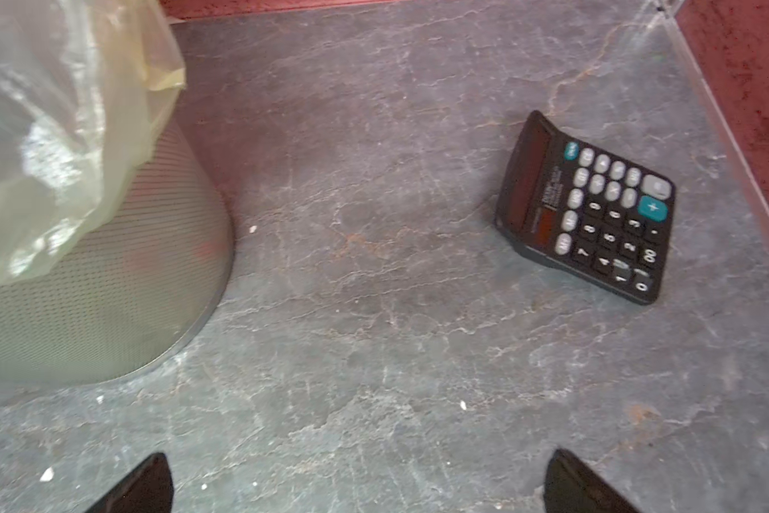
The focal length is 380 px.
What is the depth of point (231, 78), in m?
0.439
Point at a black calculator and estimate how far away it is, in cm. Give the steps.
Location: (585, 209)
Opposite edges: (505, 174), (668, 240)
Size in the image = sqrt((668 - 505)^2 + (240 - 174)^2) = 176 px
Actual size: about 14.4 cm
Depth = focal length * actual size / size in the image = 380 * 14.4 / 176 = 31.1 cm
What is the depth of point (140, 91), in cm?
12.8
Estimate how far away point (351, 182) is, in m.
0.377
